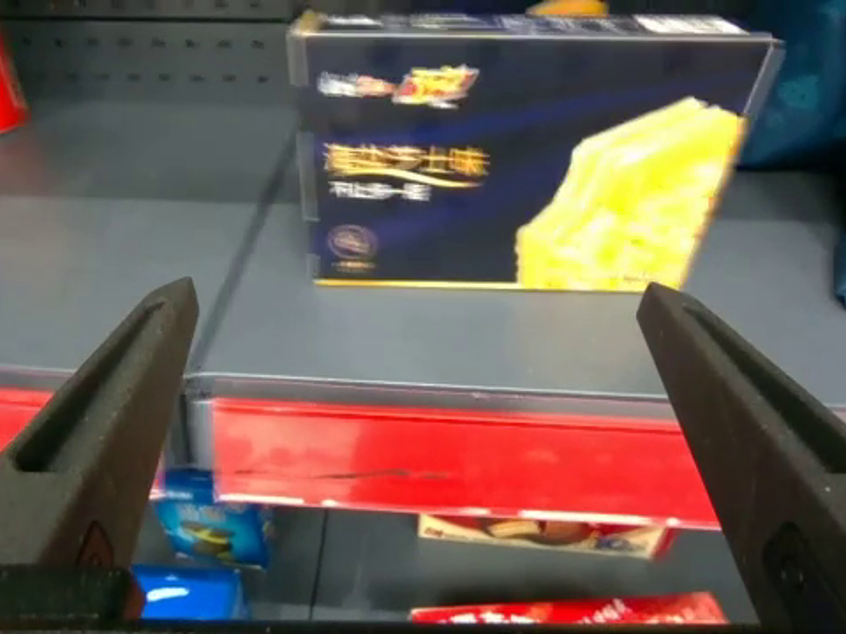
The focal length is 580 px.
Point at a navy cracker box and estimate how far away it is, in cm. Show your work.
Pixel: (519, 140)
Opposite edges: (299, 150), (736, 154)
Span in the image = √((736 − 299)² + (154 − 150)²) = 437 px
Physical span ≈ 16.7 cm
Distance = focal length × physical span / span in the image = 580 × 16.7 / 437 = 22.2 cm
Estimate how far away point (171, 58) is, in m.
0.439
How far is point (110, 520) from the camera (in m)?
0.080
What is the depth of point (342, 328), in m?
0.242
